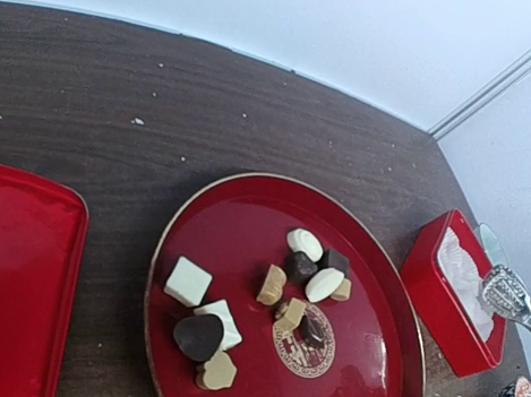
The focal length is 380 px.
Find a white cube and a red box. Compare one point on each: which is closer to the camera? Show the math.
White cube: pixel (187, 284), depth ≈ 26.3 cm
Red box: pixel (471, 356), depth ≈ 39.6 cm
Depths: 26.3 < 39.6
Closer to the camera: white cube
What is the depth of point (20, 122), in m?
0.272
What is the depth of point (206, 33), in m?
0.482
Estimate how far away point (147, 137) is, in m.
0.332
